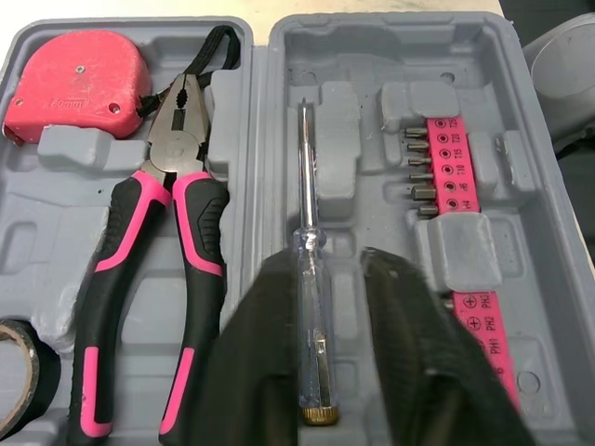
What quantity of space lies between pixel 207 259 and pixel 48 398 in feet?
0.241

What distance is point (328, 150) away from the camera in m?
0.155

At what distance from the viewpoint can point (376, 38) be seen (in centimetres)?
18.2

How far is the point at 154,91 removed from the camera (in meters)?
0.183

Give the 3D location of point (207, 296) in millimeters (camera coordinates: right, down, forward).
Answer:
(-33, 26, 133)

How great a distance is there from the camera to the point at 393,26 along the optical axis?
0.180 metres

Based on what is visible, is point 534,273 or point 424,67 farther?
point 424,67

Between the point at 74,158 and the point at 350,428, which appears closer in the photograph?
the point at 350,428

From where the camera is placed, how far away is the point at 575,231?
0.453 feet

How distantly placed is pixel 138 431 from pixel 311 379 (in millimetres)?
62

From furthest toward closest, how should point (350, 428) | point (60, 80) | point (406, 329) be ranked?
point (60, 80) → point (350, 428) → point (406, 329)

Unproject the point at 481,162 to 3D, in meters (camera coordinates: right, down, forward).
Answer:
(0.076, -0.026, 0.152)

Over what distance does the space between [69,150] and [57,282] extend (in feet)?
0.193

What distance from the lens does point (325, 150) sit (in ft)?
0.509

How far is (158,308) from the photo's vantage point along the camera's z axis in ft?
0.448

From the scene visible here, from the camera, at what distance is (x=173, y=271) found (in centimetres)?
14.2

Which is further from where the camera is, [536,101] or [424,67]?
[424,67]

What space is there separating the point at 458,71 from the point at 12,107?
213 millimetres

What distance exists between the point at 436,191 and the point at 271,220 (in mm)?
68

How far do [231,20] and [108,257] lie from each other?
125 mm

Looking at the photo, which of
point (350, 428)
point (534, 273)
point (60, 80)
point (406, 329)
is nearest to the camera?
point (406, 329)

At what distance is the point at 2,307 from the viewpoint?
141mm

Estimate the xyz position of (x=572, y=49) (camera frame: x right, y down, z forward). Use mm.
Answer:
(188, -120, 249)
